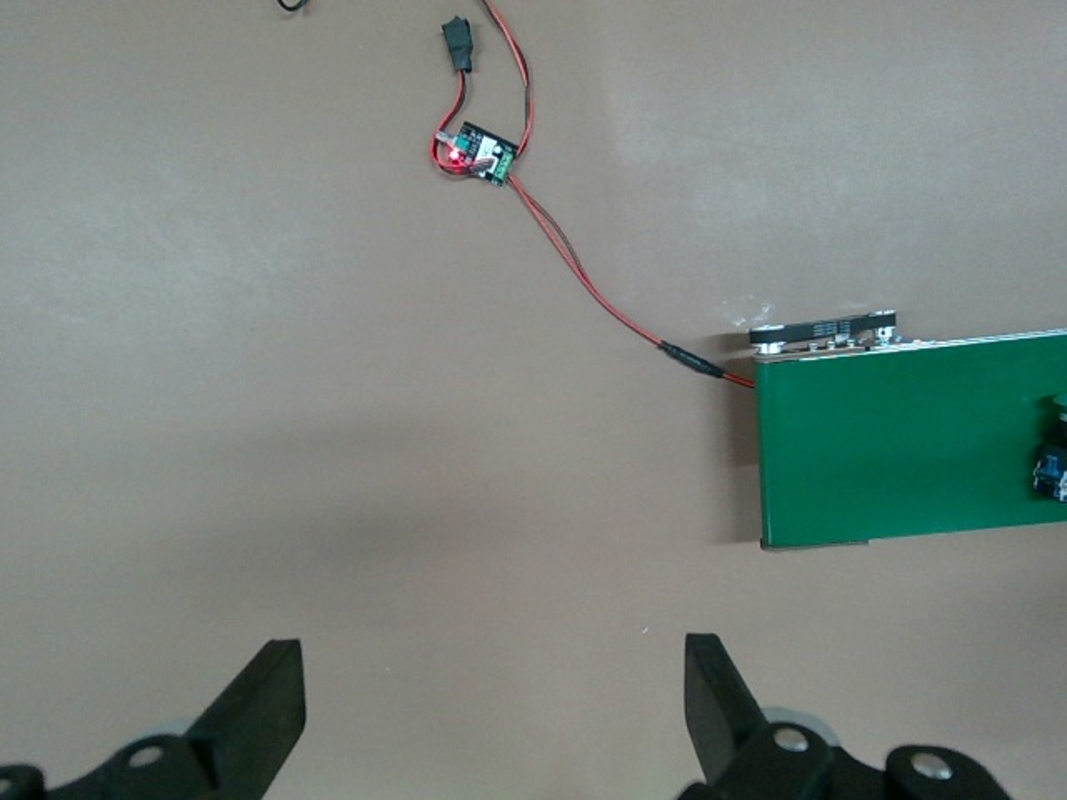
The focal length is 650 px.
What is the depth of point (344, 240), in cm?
55.2
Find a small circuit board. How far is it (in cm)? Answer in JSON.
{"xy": [479, 149], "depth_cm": 52.3}
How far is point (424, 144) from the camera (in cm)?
53.5
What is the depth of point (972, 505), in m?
0.498
